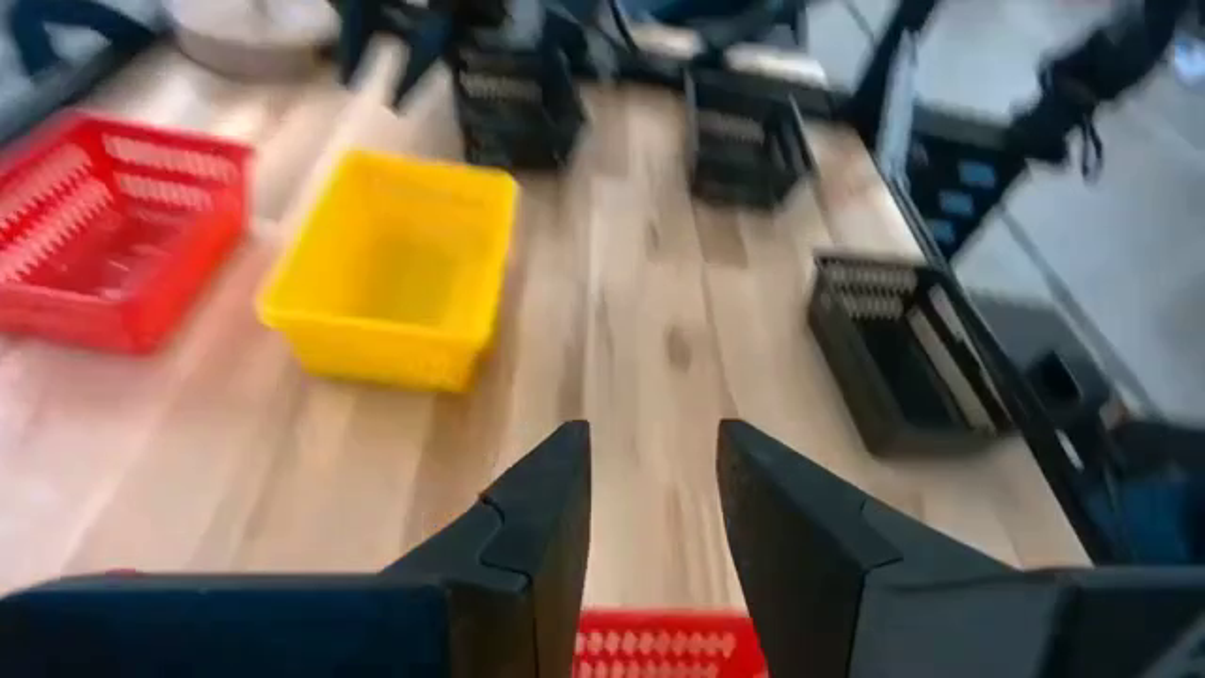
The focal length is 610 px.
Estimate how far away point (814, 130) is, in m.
0.707
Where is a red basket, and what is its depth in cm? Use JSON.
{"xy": [123, 194], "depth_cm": 39.3}
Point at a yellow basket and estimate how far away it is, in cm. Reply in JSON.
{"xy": [379, 300], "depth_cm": 39.6}
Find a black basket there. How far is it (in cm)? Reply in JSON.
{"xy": [530, 140], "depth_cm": 51.9}
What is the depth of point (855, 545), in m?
0.063
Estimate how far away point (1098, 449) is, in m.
0.397
